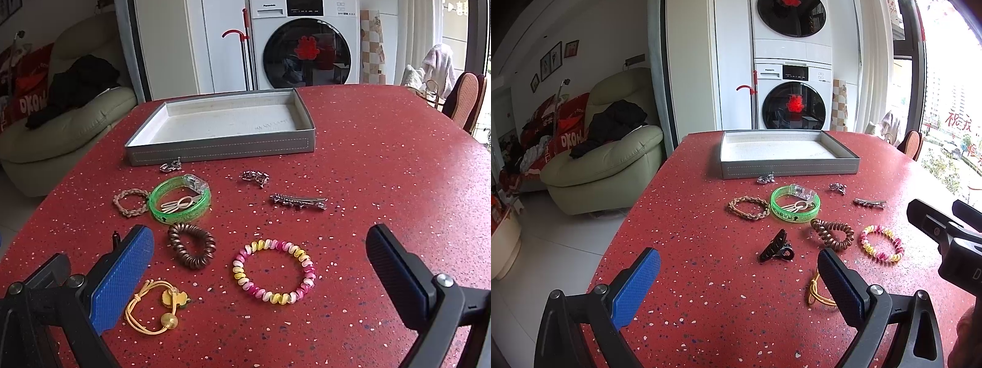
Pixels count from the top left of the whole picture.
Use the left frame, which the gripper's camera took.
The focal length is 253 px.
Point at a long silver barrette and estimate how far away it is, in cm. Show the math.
Pixel: (299, 201)
Edges: (270, 199), (325, 204)
Apparent size = √((325 − 270)² + (204 − 199)²) = 55 px
True size ≈ 6.2 cm
Distance = focal length × true size ÷ apparent size = 253 × 6.2 ÷ 55 = 28.5 cm
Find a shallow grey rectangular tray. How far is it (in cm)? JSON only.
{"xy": [221, 151], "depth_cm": 36.0}
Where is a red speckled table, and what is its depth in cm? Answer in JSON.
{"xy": [409, 163], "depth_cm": 31.5}
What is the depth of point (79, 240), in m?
0.238
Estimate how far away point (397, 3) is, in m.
1.219
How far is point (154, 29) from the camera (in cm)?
100.4
